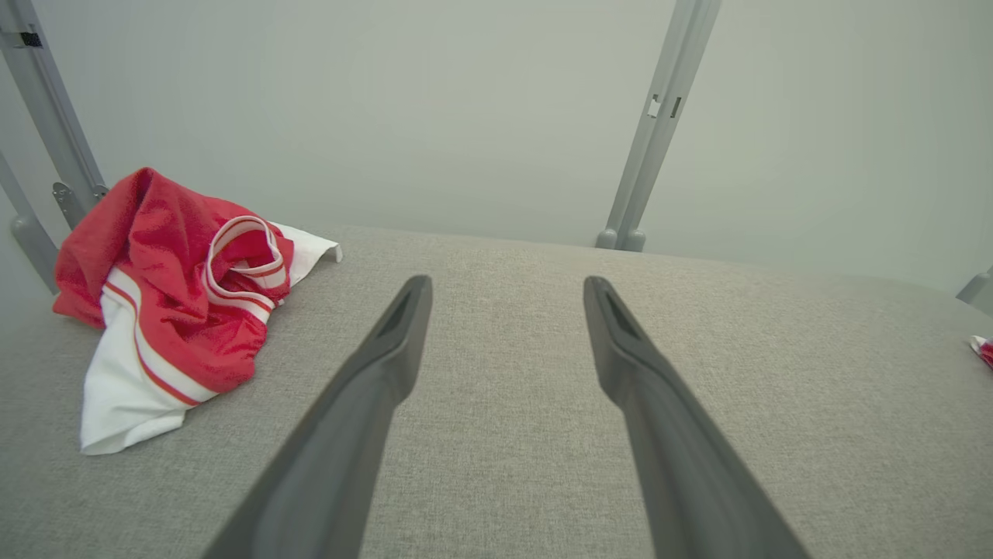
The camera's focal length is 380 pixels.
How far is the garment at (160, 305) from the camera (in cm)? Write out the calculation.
Actual size: about 15.8 cm
Endpoints: (83, 409), (236, 204)
Apparent size = sqrt((236 - 83)^2 + (409 - 204)^2) = 256 px
Distance = focal length * actual size / apparent size = 380 * 15.8 / 256 = 23.5 cm
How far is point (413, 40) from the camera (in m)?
0.537
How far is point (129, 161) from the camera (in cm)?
61.1
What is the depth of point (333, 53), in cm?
54.1
